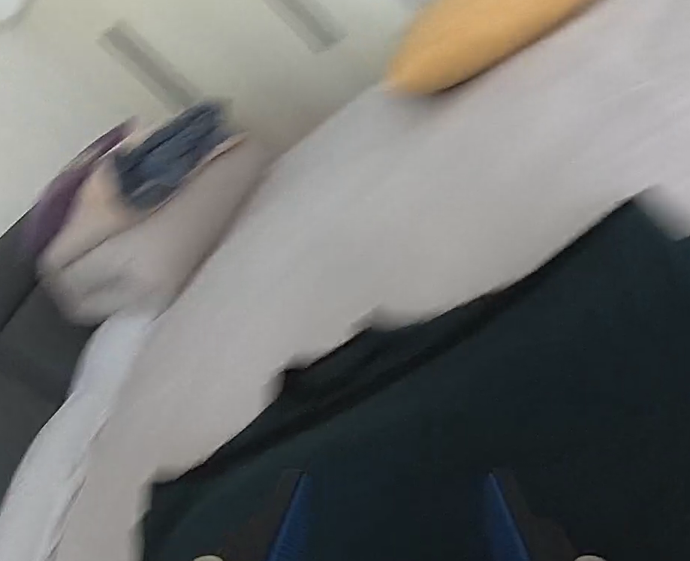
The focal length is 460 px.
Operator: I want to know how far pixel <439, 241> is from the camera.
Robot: 36.9 cm
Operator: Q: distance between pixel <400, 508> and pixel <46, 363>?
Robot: 157.3 cm
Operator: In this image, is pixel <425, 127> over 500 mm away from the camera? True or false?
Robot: true
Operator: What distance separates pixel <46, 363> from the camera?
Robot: 134.5 cm
